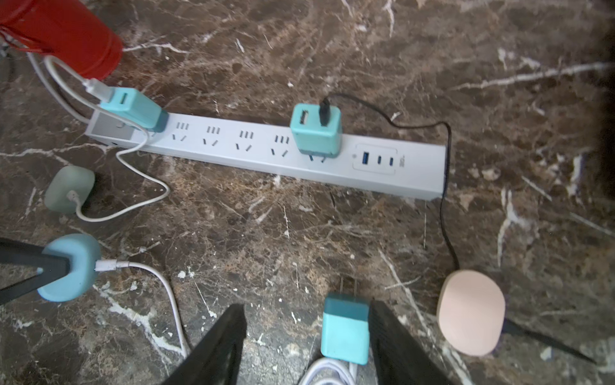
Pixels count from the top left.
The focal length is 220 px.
- range to the grey power strip from gripper tips (cm): 15.5
- the teal charger plug seen at [129, 103] separation from fingertips (cm): 25.6
